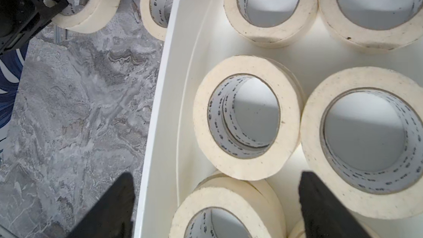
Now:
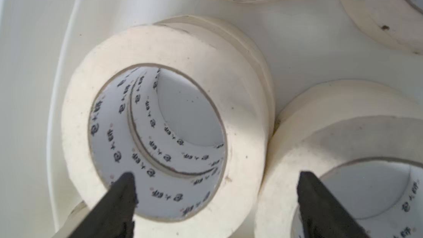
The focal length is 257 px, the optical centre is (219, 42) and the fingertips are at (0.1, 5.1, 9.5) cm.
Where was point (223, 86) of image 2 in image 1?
[272, 76]
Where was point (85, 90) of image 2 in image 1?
[204, 95]
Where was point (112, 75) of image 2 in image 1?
[217, 84]
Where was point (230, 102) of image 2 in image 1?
[277, 82]
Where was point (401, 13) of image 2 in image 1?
[354, 29]
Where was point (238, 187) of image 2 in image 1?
[289, 125]
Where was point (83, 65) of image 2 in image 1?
[202, 83]
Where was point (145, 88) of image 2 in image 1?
[229, 104]
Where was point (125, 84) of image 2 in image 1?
[220, 96]
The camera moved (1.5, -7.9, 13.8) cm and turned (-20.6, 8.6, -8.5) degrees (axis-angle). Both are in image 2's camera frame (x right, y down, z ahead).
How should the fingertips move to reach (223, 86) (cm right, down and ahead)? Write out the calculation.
Match in image 1: (272, 76)
Lens distortion: small
Without the rotation = (272, 76) rotated by (20.6, -8.6, 8.5) degrees = (234, -13)
Shift in y = -13 - 86 = -99 px
Pixels from centre = -13 - 42 = -55 px
Depth = (focal length * move down - pixels from centre * move ahead) / shift = (257 * (-7.9) - (-55) * 13.8) / (-99) = (-2030.3 - (-759)) / (-99) = -1271.3 / (-99) = 12.8 cm
Right of the camera = (x - centre x) * depth / focal length = (223 - 219) * 12.8 / 257 = 0.2 cm
Down from the camera = (y - centre y) * depth / focal length = (86 - 42) * 12.8 / 257 = 2.2 cm
Offset = (right, down, depth) - fingertips = (0.2, 2.2, 12.8) - (0.1, 5.1, 9.5) = (0.1, -2.9, 3.3) cm
Between the fingers? no
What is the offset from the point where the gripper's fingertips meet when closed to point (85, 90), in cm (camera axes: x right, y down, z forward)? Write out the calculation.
Match in image 1: (204, 95)
Lens distortion: small
Without the rotation = (204, 95) rotated by (20.6, -8.6, 8.5) degrees = (164, -4)
Shift in y = -4 - 90 = -94 px
Pixels from centre = -4 - 42 = -46 px
Depth = (focal length * move down - pixels from centre * move ahead) / shift = (257 * (-7.9) - (-46) * 13.8) / (-94) = (-2030.3 - (-634.8)) / (-94) = -1395.5 / (-94) = 14.8 cm
Right of the camera: about -7.6 cm
Down from the camera: about 2.6 cm
Offset = (right, down, depth) - fingertips = (-7.6, 2.6, 14.8) - (0.1, 5.1, 9.5) = (-7.7, -2.5, 5.3) cm
Between the fingers? no
